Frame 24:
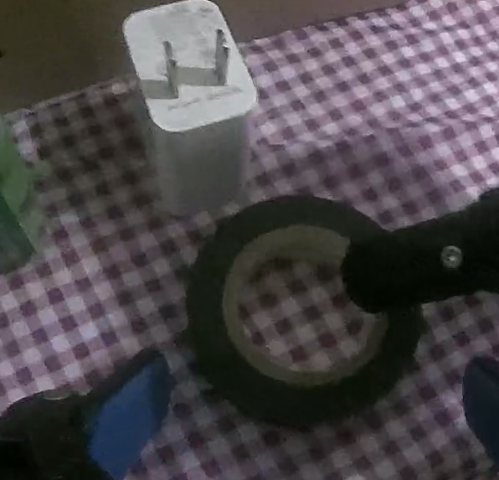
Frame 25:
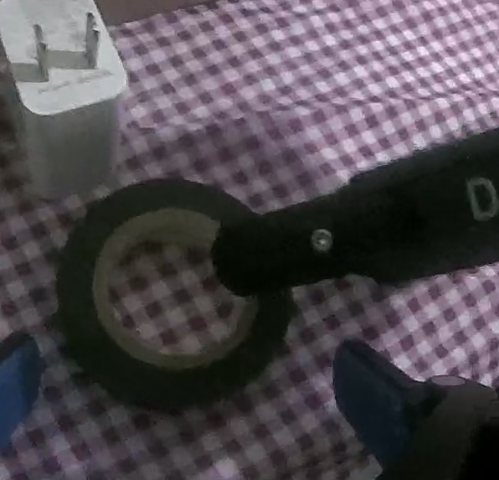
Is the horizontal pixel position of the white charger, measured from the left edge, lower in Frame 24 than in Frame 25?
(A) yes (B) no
B
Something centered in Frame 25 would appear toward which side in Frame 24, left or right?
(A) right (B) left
A
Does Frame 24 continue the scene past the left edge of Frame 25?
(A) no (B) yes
B
